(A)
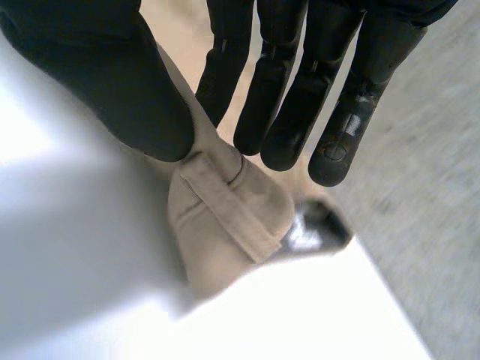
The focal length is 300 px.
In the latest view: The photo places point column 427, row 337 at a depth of 0.478 meters.
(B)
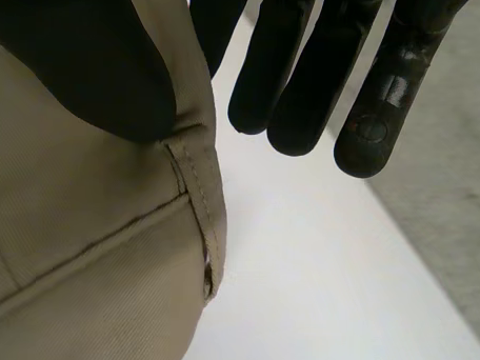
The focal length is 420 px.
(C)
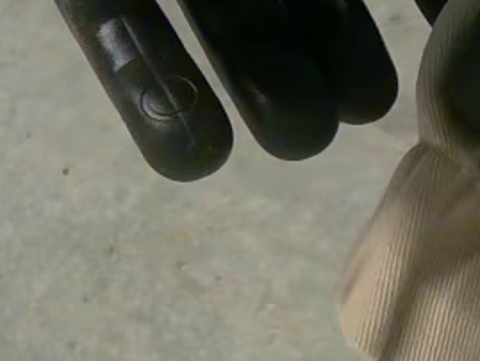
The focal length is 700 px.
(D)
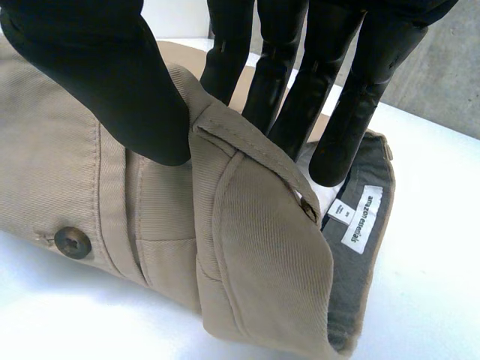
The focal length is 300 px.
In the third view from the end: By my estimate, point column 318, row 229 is 0.483 meters from the camera.
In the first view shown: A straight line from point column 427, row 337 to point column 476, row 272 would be 0.132 meters long.
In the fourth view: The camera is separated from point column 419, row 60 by 0.540 meters.
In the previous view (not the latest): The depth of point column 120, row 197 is 0.543 meters.
